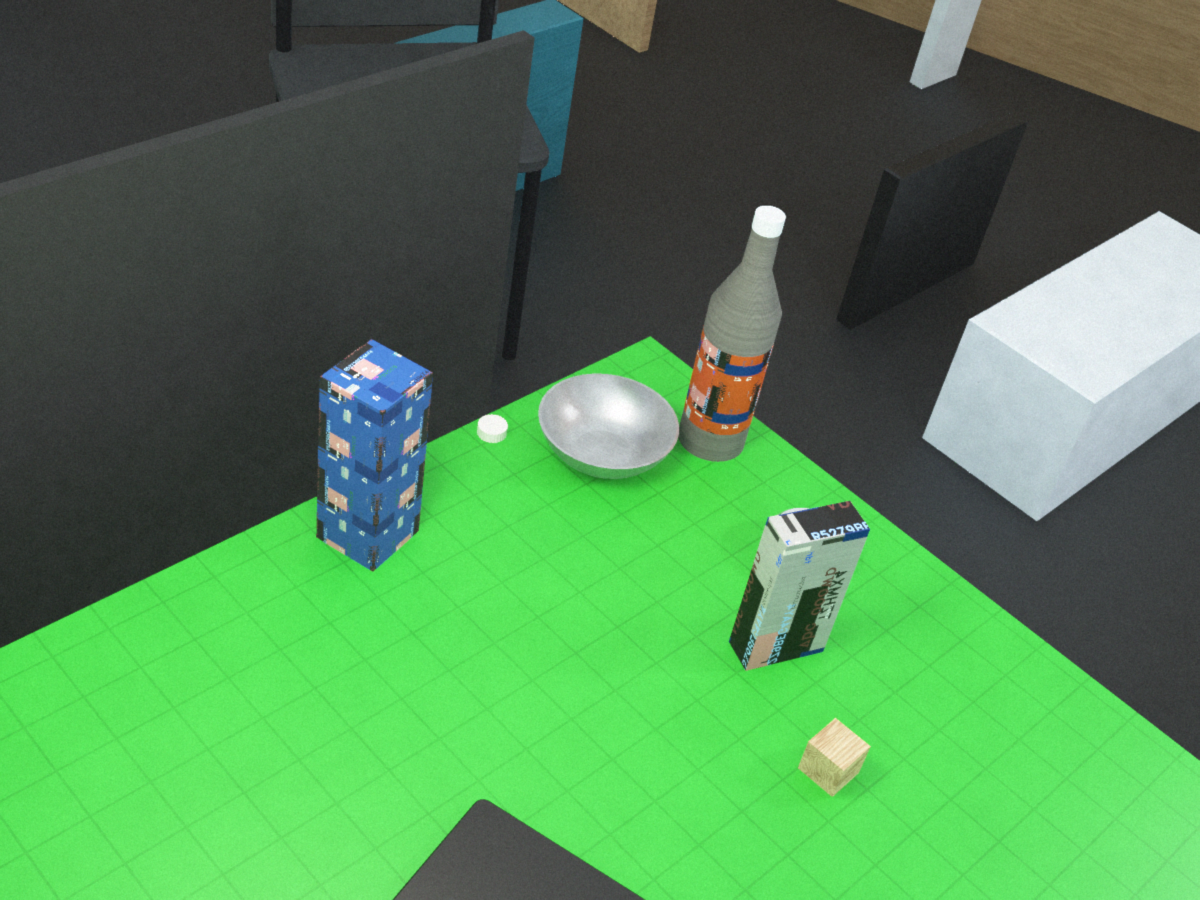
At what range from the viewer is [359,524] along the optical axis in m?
1.41

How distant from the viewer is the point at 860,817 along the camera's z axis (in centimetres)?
131.6

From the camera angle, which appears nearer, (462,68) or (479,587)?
(479,587)

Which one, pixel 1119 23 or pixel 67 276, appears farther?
pixel 1119 23

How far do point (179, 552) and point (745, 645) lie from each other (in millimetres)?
795

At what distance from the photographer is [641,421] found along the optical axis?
1639mm

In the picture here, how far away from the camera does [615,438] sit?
5.356 ft

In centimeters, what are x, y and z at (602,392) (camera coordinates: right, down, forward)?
(0.3, -6.4, 164.6)

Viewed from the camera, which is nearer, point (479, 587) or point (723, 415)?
point (479, 587)

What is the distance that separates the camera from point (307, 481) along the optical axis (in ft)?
6.37

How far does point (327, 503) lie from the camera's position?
1424 millimetres

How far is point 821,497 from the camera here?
1617mm

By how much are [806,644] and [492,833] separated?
37.2 cm

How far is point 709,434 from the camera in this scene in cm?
160.9

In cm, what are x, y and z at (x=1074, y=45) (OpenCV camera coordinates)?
(129.9, -110.8, 405.7)

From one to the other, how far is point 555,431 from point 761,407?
1340 millimetres

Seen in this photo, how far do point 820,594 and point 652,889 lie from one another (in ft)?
1.04
